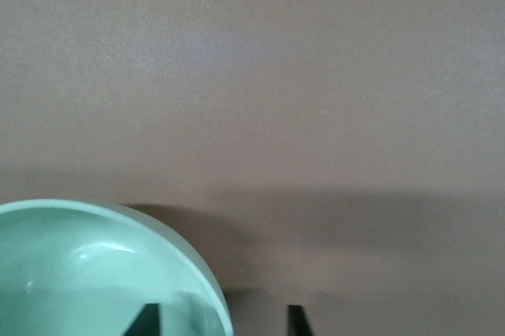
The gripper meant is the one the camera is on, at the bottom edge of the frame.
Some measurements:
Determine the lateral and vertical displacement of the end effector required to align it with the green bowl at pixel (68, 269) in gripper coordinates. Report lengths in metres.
0.084 metres left and 0.022 metres up
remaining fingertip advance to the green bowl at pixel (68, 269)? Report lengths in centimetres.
About 1.3 centimetres
